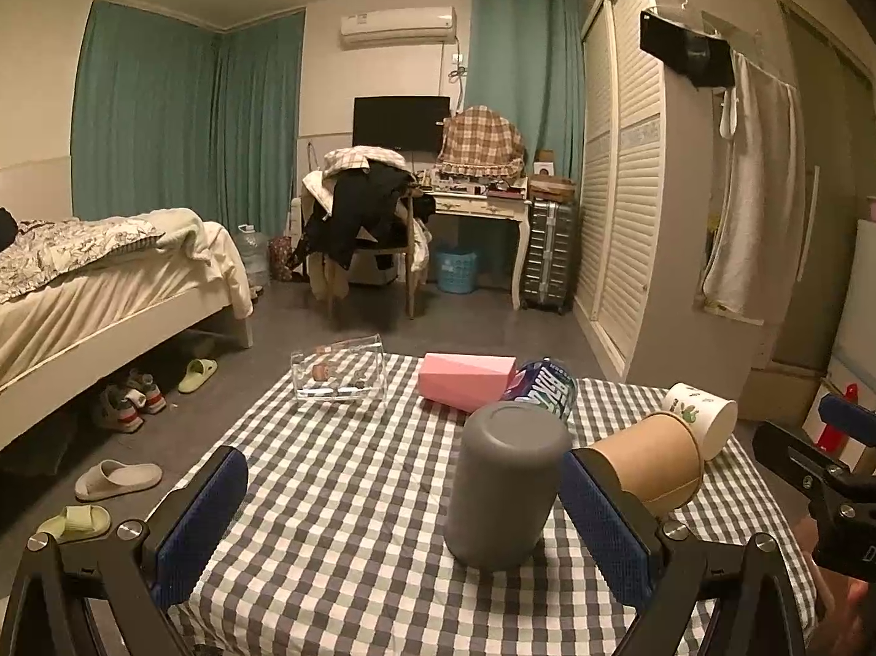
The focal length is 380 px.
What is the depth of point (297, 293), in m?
2.46
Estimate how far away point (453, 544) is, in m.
0.23
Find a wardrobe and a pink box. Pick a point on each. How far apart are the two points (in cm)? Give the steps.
Wardrobe: pixel (652, 132), depth: about 109.3 cm
Pink box: pixel (468, 384), depth: about 36.9 cm
Difference in the image plane: about 129.9 cm
Depth difference = 109.3 - 36.9 = 72.4 cm
Total distance = sqrt(difference in the image plane^2 + depth difference^2) = sqrt(129.9^2 + 72.4^2) = 148.7 cm
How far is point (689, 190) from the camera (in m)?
0.90
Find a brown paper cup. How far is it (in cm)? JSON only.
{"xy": [655, 455], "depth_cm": 21.4}
